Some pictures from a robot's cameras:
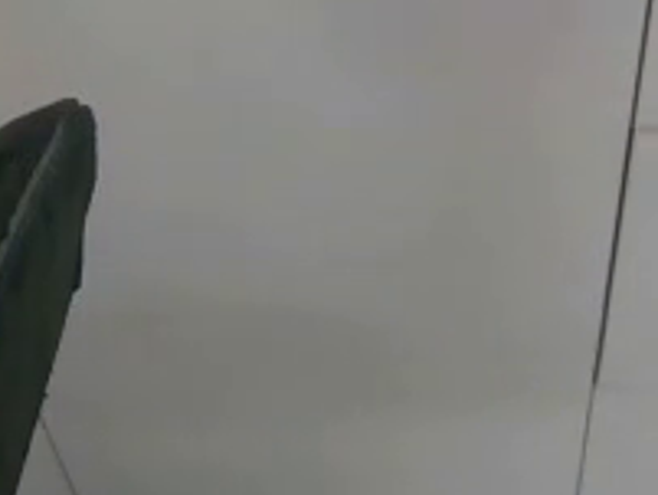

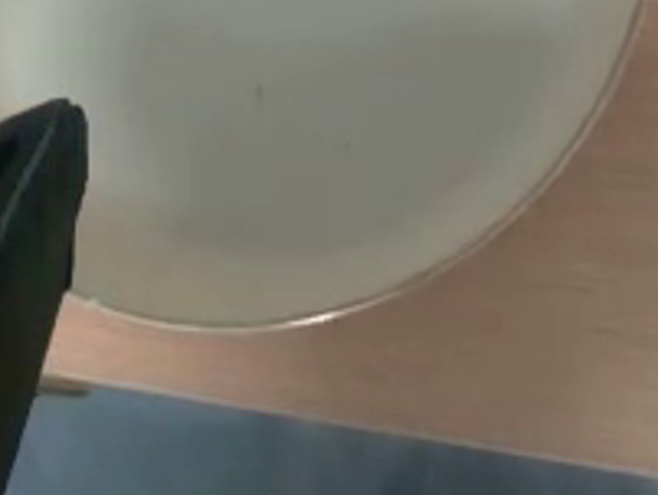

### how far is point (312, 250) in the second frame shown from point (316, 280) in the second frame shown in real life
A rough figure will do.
7 millimeters.

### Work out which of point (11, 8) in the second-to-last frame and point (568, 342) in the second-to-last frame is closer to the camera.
Point (11, 8) in the second-to-last frame.

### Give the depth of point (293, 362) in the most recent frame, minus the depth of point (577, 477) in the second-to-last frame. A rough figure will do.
-503 millimeters.

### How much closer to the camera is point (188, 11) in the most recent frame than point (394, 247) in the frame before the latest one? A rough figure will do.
338 millimeters.

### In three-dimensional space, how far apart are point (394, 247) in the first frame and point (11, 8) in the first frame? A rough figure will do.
223 millimeters.

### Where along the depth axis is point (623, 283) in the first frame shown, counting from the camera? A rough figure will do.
566 millimeters.

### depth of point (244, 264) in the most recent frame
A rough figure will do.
208 millimeters.

